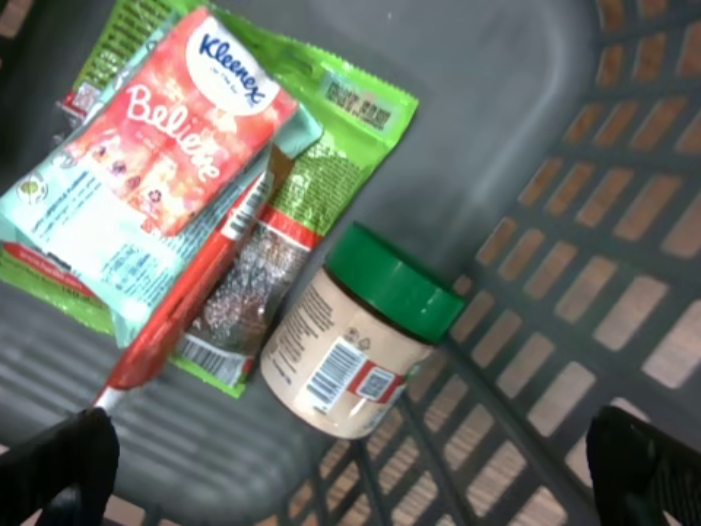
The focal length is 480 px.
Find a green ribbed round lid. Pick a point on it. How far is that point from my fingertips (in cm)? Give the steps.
Where the fingertips would meet: at (349, 431), depth ≈ 9.5 cm
Green ribbed round lid: at (380, 272), depth ≈ 19.3 cm
Ahead = object depth - fingertip depth = 19.3 - 9.5 = 9.8 cm
Right of the fingertips ≈ 1.2 cm
Down from the fingertips ≈ -3.0 cm
Total distance = sqrt(ahead^2 + right^2 + down^2) = sqrt(9.8^2 + 1.2^2 + (-3.0)^2) = 10.3 cm
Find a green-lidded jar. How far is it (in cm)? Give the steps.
Position in the image: (374, 313)
Opposite edges: (300, 297), (410, 374)
Apparent size = sqrt((410 - 300)^2 + (374 - 297)^2) = 134 px
True size ≈ 5.9 cm
Depth = focal length * true size / apparent size = 480 * 5.9 / 134 = 21.1 cm
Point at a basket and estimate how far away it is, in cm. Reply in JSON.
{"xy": [602, 167], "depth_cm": 19.2}
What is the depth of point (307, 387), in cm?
20.2
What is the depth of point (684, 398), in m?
0.119
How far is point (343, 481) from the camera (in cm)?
23.0
